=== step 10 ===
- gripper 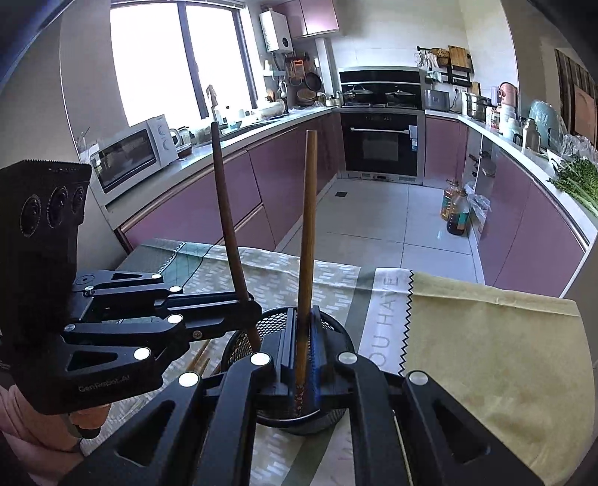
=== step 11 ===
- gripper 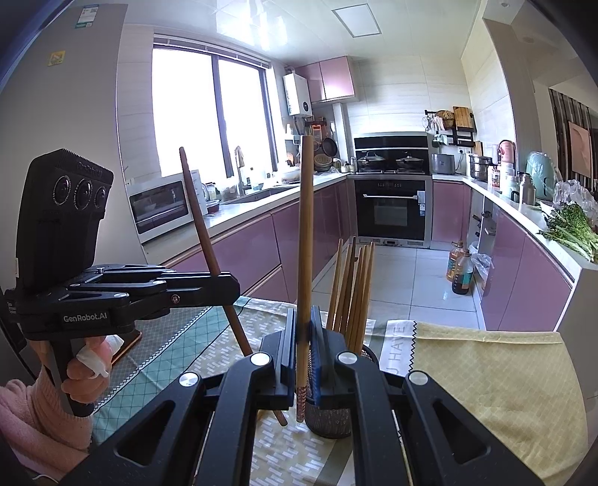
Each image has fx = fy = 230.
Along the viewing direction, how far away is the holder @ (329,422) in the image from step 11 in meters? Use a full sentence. The camera is separated from the holder @ (329,422) in the image from step 11 by 0.191 metres.
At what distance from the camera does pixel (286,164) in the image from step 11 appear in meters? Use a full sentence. The camera is separated from pixel (286,164) in the image from step 11 by 2.273 metres.
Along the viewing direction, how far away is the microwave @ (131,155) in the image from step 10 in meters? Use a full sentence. Measured from the camera, the microwave @ (131,155) in the image from step 10 is 0.664 metres away.
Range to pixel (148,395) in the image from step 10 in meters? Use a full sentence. Pixel (148,395) in the image from step 10 has a depth from the camera of 0.203 metres.
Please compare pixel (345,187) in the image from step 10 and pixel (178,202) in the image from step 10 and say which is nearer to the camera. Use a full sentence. Of pixel (345,187) in the image from step 10 and pixel (178,202) in the image from step 10, the one in front from the camera's view is pixel (178,202) in the image from step 10.
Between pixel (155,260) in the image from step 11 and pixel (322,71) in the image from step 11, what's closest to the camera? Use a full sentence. Out of pixel (155,260) in the image from step 11 and pixel (322,71) in the image from step 11, closest to the camera is pixel (155,260) in the image from step 11.
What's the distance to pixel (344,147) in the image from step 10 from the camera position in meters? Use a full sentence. As far as I can tell, pixel (344,147) in the image from step 10 is 2.105 metres from the camera.
